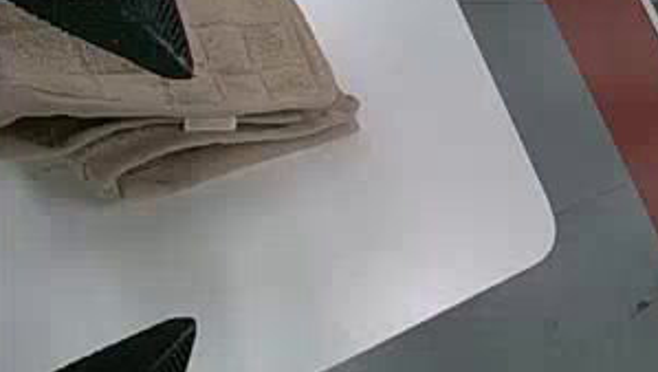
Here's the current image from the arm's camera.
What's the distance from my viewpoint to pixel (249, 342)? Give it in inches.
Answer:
Roughly 9.7in from the viewpoint.
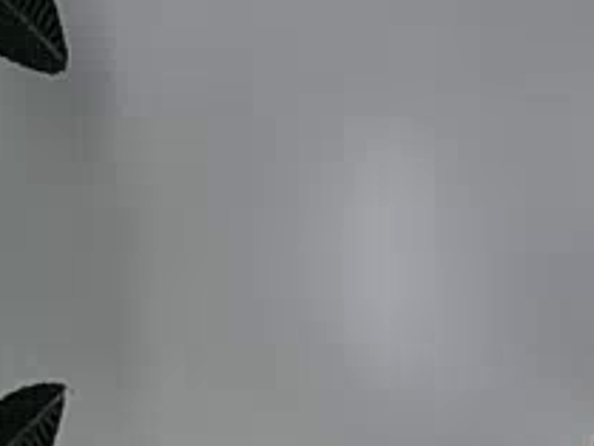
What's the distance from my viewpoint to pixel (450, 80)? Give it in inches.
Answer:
Roughly 12.1in from the viewpoint.
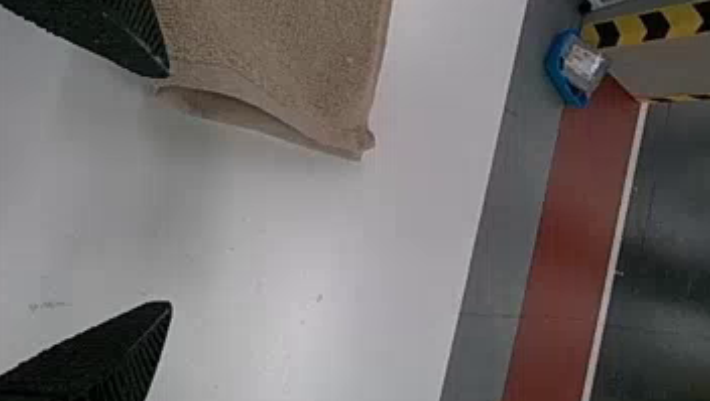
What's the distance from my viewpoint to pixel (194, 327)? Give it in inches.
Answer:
Roughly 10.1in from the viewpoint.
